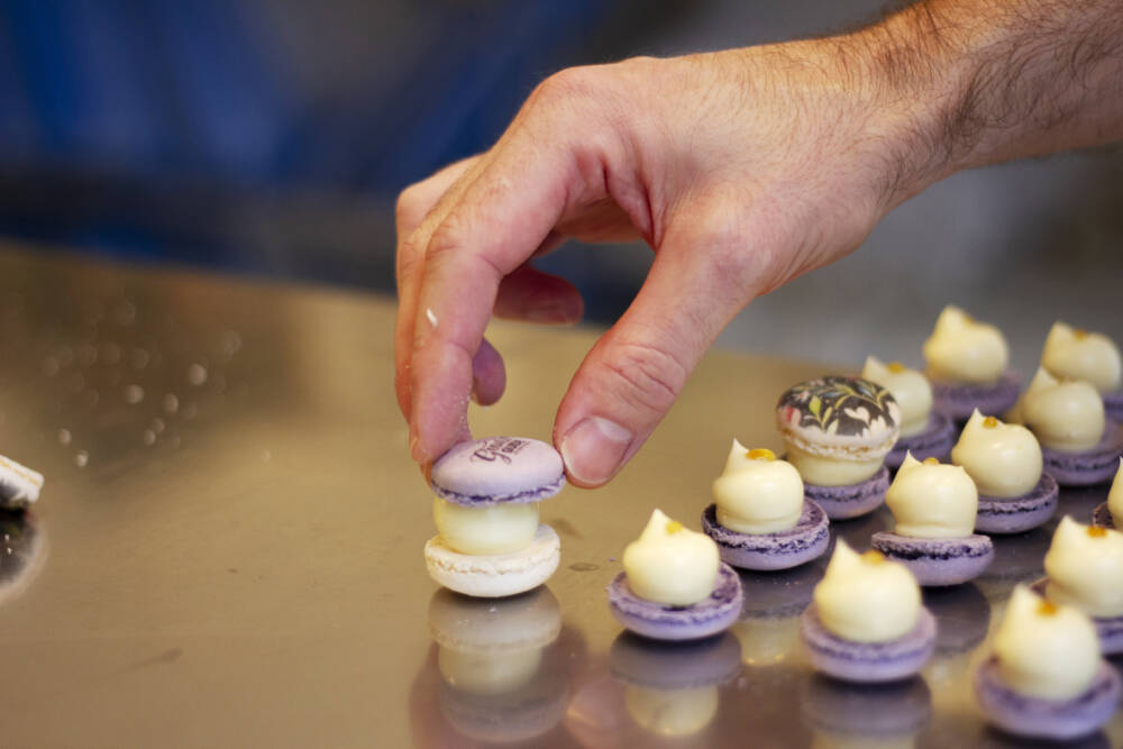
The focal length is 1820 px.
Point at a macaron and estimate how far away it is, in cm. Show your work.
Position in the image: (487, 491)
Edges: (484, 596), (508, 437)
Span in the image = √((508 - 484)² + (596 - 437)²) = 161 px
Physical span ≈ 4.2 cm
Distance from the camera = focal length · physical span / span in the image = 1820 · 4.2 / 161 = 47.5 cm
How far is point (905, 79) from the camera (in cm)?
52.9
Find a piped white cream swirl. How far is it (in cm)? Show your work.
Position in the image: (1046, 648)
Edges: (1006, 606), (1086, 688)
Span in the image = √((1086 - 1006)² + (688 - 606)²) = 115 px
Physical span ≈ 2.5 cm
Distance from the camera = focal length · physical span / span in the image = 1820 · 2.5 / 115 = 39.6 cm
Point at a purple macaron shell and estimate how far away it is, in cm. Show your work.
Position in the image: (678, 615)
Edges: (612, 613), (740, 606)
Span in the image = √((740 - 612)² + (613 - 606)²) = 128 px
Physical span ≈ 3.1 cm
Distance from the camera = focal length · physical span / span in the image = 1820 · 3.1 / 128 = 44.1 cm
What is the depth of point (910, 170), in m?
0.526
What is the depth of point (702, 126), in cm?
50.4
